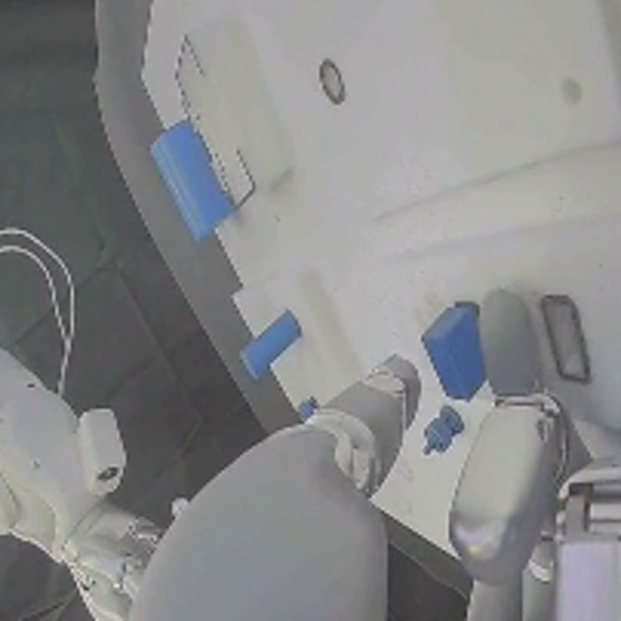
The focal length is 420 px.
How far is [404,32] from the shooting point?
101 millimetres

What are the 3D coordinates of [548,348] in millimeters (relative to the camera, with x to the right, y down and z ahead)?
(66, 7, 104)

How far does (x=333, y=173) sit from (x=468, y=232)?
0.061 metres

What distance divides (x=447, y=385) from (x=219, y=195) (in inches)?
7.82

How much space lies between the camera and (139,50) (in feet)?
1.074

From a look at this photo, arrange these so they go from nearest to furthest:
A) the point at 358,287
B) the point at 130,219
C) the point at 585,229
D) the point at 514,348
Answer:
the point at 585,229 → the point at 514,348 → the point at 358,287 → the point at 130,219

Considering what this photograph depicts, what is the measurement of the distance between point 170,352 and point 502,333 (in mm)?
1121

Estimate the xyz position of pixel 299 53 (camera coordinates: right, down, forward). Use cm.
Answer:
(-0.8, -7.3, 14.6)

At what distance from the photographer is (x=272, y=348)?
0.252 metres

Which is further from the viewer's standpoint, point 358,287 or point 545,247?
point 358,287

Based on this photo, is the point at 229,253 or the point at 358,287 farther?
the point at 229,253

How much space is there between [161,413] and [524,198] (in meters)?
1.151

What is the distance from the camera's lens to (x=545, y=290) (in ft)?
0.318

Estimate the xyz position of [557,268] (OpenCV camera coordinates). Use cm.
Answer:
(6.0, -1.1, 9.1)

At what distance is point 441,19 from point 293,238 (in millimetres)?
147

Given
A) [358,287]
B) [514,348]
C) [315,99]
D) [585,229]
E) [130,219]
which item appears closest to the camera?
[585,229]

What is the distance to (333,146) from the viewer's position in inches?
6.03

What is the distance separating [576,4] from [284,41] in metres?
0.112

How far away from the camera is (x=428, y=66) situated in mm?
99

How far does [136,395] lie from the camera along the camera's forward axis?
3.547 feet

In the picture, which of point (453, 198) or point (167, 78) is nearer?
point (453, 198)

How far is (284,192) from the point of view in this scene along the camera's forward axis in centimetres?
21.5

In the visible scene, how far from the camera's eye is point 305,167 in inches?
7.20
